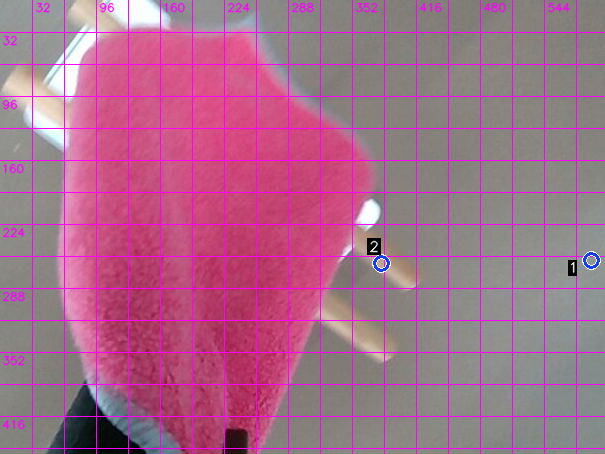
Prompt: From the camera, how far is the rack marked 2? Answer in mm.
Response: 329 millimeters.

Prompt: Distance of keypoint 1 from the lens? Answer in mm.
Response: 503 millimeters.

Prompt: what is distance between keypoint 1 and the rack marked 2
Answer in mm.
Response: 269 millimeters.

